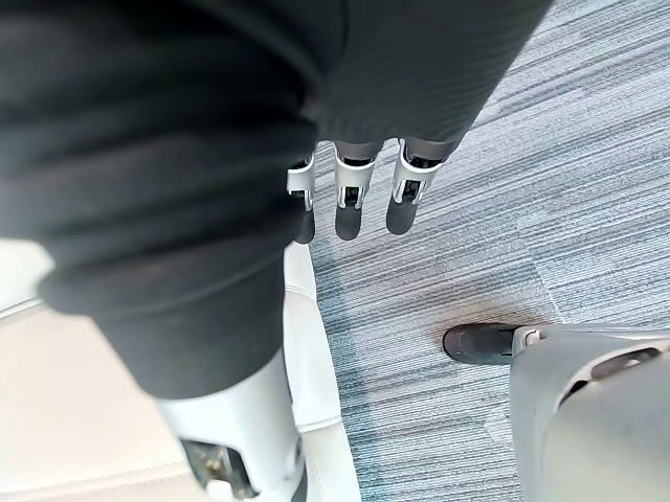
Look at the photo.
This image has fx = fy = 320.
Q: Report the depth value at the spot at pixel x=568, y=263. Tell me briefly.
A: About 0.523 m from the camera.
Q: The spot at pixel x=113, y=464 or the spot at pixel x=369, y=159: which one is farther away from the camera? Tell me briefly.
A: The spot at pixel x=113, y=464, I'd say.
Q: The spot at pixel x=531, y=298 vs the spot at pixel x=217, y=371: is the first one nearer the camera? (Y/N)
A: N
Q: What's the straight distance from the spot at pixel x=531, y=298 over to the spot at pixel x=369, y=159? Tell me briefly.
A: About 0.519 m, straight-line.
